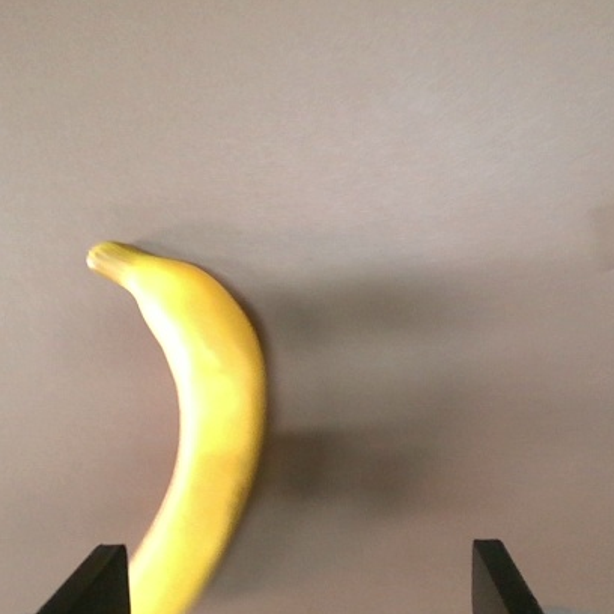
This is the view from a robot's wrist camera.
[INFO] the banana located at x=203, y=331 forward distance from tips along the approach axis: 9.8 centimetres
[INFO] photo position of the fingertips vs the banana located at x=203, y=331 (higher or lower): lower
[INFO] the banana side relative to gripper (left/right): left
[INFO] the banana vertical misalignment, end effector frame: up: 5.5 centimetres
